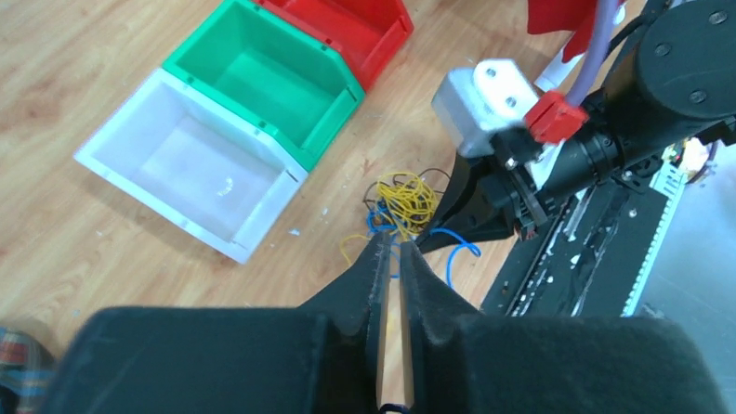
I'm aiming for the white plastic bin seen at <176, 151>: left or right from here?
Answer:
left
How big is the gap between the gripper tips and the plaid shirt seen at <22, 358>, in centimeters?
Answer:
42.2 centimeters
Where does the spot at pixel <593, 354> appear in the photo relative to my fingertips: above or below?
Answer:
below
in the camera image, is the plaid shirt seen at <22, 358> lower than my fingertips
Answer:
yes
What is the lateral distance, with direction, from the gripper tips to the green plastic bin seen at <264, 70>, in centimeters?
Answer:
left 17.3 centimeters
